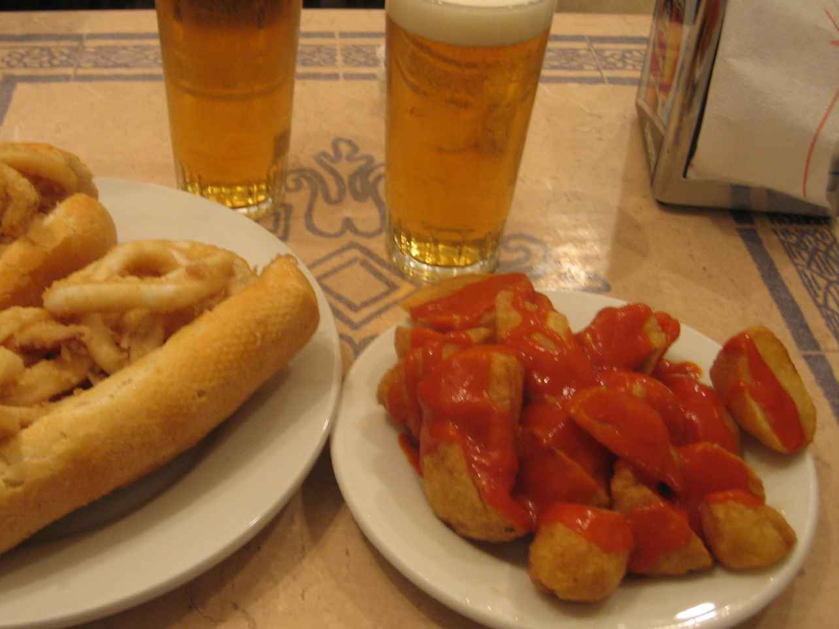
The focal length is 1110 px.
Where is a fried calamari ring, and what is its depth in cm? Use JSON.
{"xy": [144, 289], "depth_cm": 39.4}
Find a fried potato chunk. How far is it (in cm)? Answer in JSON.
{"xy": [472, 443], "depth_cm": 35.0}
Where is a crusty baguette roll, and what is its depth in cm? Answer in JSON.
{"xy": [103, 428], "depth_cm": 36.3}
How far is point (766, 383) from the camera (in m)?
0.375
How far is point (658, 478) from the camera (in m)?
0.345
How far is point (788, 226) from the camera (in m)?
0.553
